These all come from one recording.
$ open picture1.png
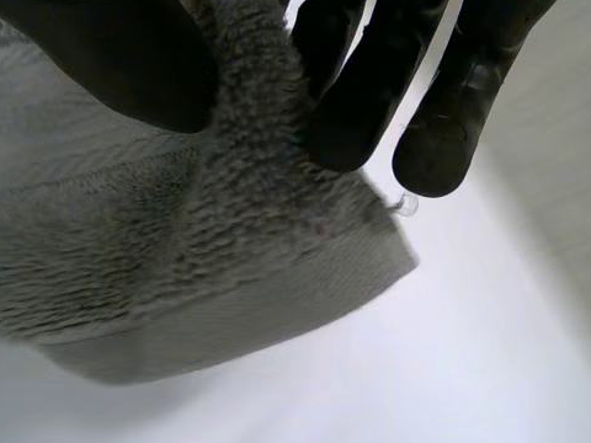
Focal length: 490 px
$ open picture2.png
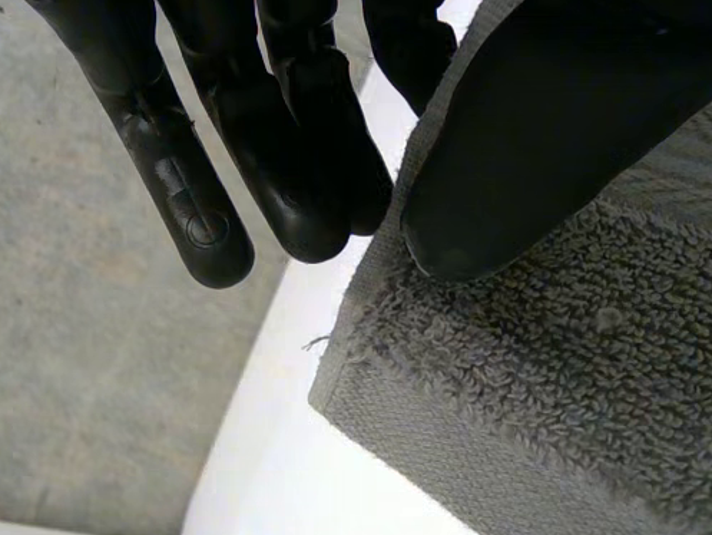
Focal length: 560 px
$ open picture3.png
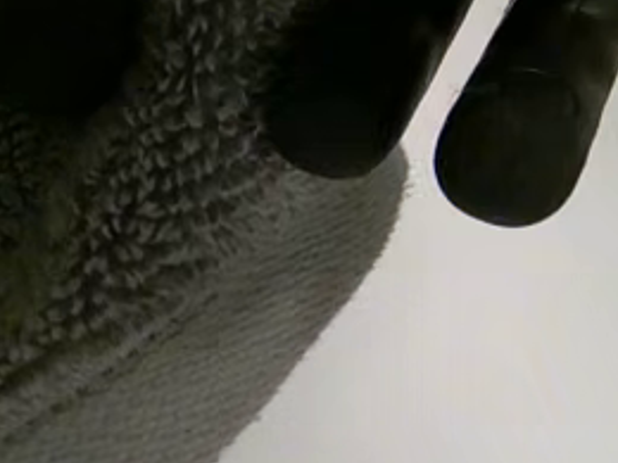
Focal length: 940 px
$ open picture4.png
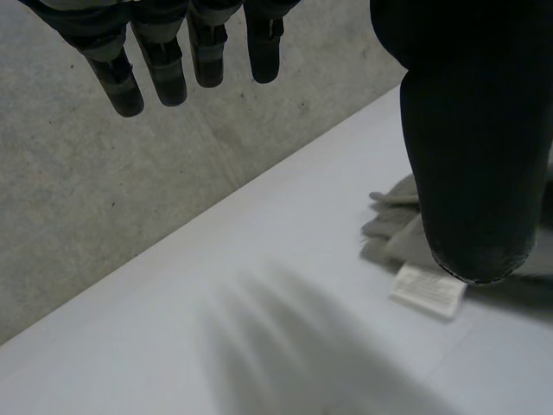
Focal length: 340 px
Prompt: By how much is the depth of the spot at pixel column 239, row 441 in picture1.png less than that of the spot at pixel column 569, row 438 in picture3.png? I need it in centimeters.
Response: 5.2 cm

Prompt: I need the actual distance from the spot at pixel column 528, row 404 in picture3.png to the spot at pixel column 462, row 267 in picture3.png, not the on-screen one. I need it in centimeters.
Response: 4.5 cm

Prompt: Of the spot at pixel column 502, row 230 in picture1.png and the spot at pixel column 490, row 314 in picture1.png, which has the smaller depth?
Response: the spot at pixel column 490, row 314 in picture1.png

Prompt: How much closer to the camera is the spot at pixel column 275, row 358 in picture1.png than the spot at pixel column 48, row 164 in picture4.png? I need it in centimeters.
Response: 26.6 cm

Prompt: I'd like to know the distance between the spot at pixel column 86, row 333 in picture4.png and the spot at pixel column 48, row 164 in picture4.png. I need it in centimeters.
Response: 28.9 cm

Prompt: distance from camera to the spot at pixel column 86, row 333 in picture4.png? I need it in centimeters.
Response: 41.6 cm

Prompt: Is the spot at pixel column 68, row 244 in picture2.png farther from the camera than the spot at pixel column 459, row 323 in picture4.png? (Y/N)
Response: Y

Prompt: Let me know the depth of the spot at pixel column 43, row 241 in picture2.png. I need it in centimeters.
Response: 52.0 cm

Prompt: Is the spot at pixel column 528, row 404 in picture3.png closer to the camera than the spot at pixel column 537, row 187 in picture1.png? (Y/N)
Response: Y

